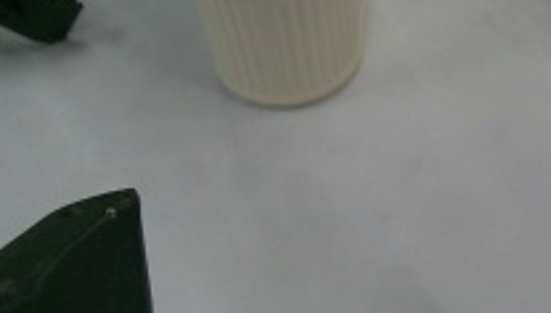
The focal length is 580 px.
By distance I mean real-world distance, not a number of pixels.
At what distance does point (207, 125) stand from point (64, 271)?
14.2cm

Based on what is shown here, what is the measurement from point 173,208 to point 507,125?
11.5 centimetres

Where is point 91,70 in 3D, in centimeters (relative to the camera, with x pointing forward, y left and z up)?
(23.9, 7.0, 3.3)

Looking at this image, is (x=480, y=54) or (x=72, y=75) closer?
(x=480, y=54)

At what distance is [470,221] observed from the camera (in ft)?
0.557

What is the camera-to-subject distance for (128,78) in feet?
0.767

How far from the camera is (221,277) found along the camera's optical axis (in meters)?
0.174

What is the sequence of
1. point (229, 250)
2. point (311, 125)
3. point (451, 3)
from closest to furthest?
1. point (229, 250)
2. point (311, 125)
3. point (451, 3)

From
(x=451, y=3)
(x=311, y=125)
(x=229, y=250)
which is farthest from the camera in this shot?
(x=451, y=3)

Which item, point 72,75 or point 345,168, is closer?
point 345,168

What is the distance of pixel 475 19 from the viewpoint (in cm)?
22.4

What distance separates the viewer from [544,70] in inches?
7.94

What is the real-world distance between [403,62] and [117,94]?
10.8 centimetres

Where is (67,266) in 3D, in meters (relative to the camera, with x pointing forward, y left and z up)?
(0.073, 0.024, -0.013)

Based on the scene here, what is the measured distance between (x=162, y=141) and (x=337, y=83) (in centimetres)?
6.5

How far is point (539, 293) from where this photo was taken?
152 millimetres

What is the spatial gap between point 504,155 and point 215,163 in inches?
3.83

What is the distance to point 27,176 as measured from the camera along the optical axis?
0.211 meters

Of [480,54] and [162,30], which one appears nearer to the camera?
[480,54]

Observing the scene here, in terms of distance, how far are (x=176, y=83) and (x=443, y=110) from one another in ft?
0.332

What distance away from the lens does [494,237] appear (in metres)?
0.165

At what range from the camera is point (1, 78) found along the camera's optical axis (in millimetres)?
243

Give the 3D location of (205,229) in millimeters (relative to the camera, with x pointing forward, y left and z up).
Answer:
(185, 21, -23)
